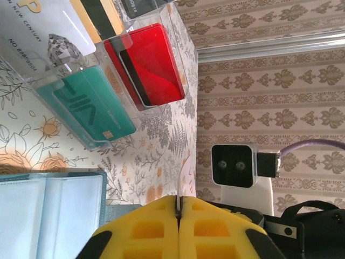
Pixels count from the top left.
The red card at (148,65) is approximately 5.7cm in width.
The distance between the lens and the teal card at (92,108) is 19.6cm.
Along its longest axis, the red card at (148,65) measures 8.3cm.
